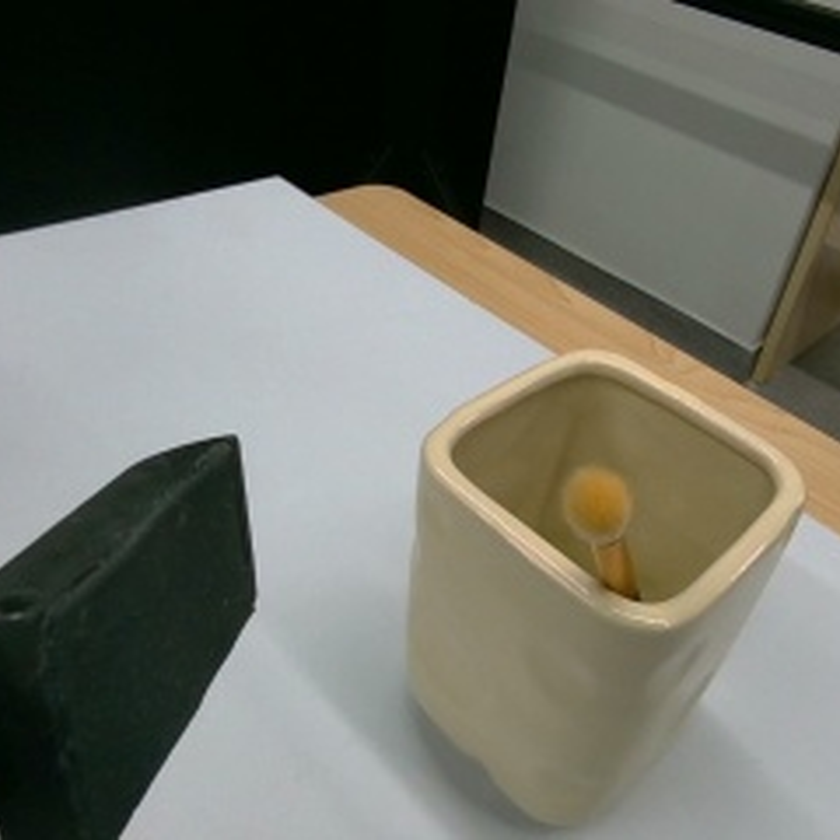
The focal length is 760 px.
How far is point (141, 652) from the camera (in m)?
0.069
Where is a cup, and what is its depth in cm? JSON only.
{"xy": [579, 593], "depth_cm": 15.9}
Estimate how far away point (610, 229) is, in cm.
163.7
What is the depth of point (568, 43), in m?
1.518
